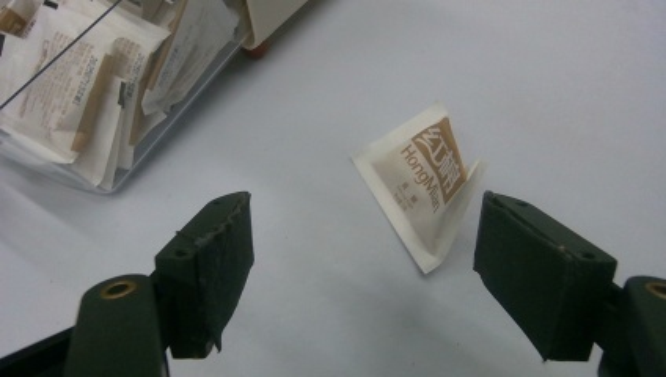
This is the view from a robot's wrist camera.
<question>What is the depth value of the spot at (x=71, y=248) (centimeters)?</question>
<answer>The spot at (x=71, y=248) lies at roughly 14.7 cm from the camera.</answer>
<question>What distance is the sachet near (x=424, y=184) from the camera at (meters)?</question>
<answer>The camera sees the sachet near (x=424, y=184) at a depth of 0.147 m.</answer>
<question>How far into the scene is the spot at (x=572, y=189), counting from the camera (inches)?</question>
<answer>The distance from the camera to the spot at (x=572, y=189) is 6.4 in.</answer>
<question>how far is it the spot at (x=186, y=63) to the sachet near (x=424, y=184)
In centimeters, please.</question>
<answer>The sachet near (x=424, y=184) lies at a distance from the spot at (x=186, y=63) of about 12.6 cm.</answer>
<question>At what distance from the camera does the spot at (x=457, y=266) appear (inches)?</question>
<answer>From the viewpoint of this photo, the spot at (x=457, y=266) is 5.5 in away.</answer>
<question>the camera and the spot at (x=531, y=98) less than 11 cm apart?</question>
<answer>no</answer>
